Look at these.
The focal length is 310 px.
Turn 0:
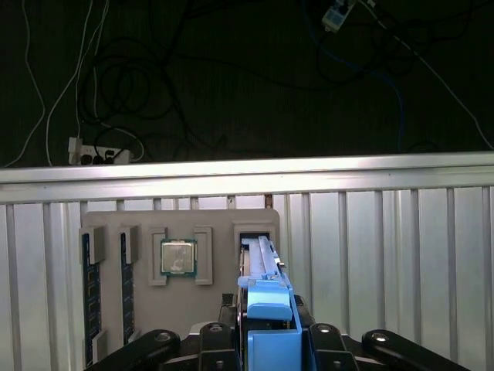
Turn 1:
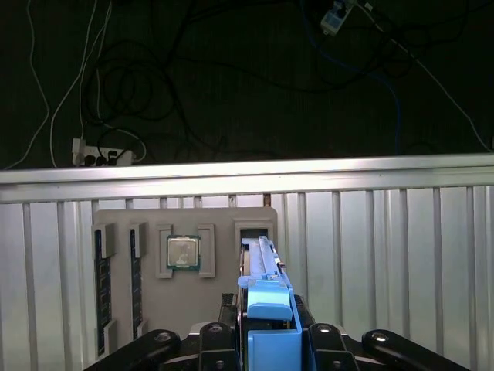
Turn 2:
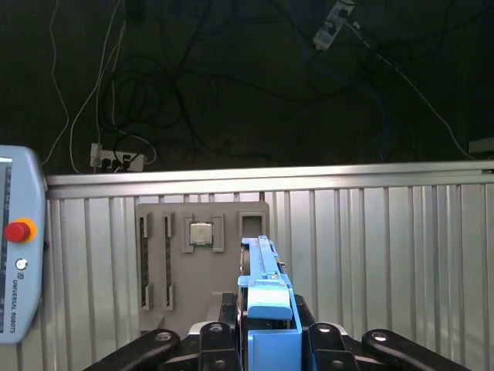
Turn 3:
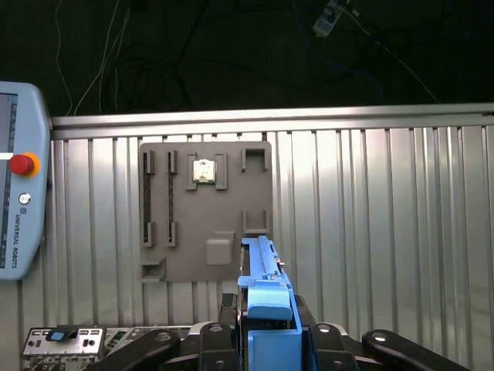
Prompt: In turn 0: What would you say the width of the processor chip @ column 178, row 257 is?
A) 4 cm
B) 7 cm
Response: A)

